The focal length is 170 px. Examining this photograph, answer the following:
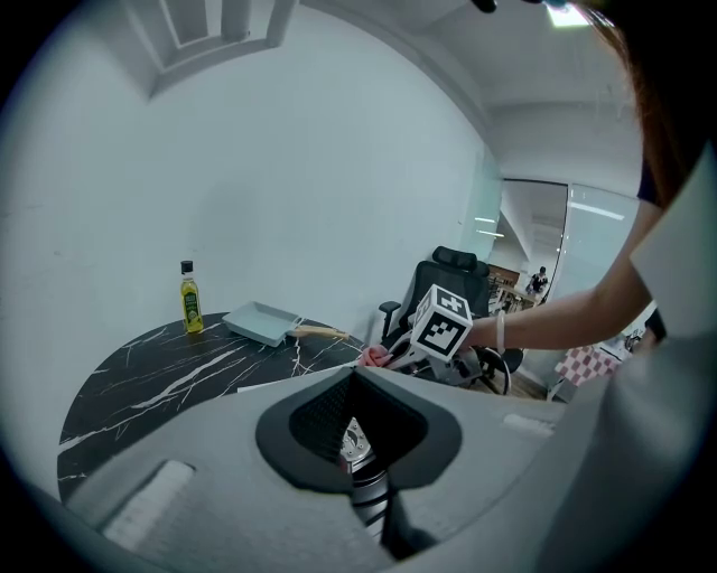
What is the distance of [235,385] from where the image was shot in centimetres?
28.4

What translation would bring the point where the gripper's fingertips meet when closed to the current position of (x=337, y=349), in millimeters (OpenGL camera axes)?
(-58, -148, -382)

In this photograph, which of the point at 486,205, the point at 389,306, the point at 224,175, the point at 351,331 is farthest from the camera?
the point at 486,205

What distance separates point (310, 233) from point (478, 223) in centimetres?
189.0

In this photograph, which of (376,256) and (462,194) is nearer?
(376,256)

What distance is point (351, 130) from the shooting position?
2.318 feet

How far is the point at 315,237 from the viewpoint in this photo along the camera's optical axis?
0.830 metres

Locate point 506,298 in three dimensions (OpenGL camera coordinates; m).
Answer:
(3.805, -0.371, -3.373)

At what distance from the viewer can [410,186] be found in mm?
1011

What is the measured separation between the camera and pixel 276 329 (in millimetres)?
509

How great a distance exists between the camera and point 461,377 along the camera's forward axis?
9.11 inches

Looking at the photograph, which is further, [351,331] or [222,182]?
[351,331]

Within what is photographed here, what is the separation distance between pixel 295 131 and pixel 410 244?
990mm

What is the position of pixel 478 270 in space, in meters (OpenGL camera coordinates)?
(1.033, 0.109, -1.217)

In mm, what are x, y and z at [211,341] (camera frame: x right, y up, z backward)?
(-396, -163, -372)

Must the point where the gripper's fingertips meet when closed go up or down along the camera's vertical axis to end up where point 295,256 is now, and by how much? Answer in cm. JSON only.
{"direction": "up", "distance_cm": 18.6}

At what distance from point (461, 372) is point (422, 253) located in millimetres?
1183

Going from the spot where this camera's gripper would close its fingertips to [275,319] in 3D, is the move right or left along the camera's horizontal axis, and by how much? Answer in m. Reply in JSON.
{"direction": "left", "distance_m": 0.288}

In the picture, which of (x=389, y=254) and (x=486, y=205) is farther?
(x=486, y=205)

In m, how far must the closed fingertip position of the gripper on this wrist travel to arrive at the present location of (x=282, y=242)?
0.777

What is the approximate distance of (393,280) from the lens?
1.215 meters

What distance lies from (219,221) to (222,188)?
5.51 inches

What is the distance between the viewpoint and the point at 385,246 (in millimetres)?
1073

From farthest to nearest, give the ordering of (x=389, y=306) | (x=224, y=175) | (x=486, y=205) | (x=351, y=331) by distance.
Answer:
1. (x=486, y=205)
2. (x=351, y=331)
3. (x=389, y=306)
4. (x=224, y=175)

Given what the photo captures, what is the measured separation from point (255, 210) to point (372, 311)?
95.5 centimetres

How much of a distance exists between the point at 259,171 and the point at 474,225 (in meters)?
2.015

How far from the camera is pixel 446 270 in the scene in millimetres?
1253
